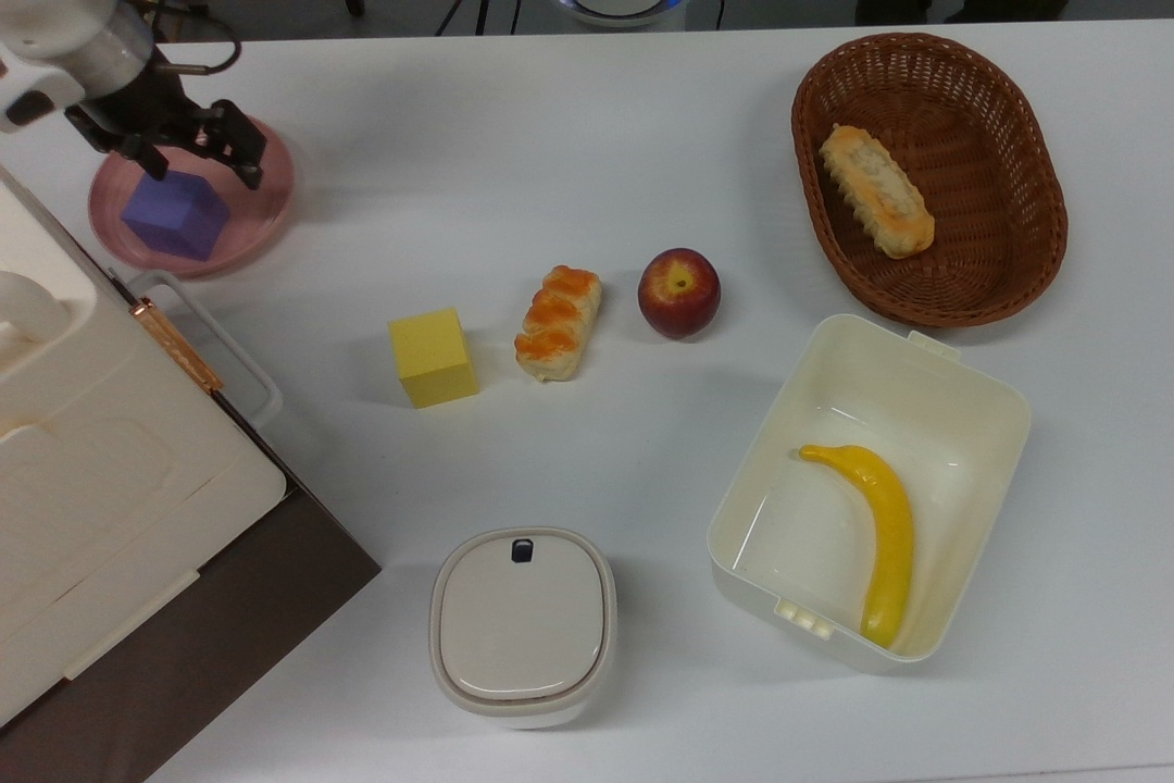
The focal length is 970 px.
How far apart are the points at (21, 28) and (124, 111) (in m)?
0.10
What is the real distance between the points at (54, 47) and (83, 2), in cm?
3.7
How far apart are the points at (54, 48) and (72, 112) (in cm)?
14.8
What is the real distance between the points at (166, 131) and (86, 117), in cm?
7.3
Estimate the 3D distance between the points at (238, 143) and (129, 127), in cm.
7.9
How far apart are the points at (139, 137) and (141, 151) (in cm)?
6.3
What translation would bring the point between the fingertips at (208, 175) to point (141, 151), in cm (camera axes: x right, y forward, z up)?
-4.3, -3.1, 1.4
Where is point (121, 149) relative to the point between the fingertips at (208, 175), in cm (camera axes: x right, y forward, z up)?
-5.0, -5.0, 1.1
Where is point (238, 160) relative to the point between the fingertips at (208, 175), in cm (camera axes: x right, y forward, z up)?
5.2, -5.1, 0.2
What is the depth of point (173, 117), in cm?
78.4
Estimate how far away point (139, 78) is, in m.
0.73
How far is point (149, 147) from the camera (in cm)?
86.8
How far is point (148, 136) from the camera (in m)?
0.81
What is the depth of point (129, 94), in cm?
73.1
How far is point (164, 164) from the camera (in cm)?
89.2
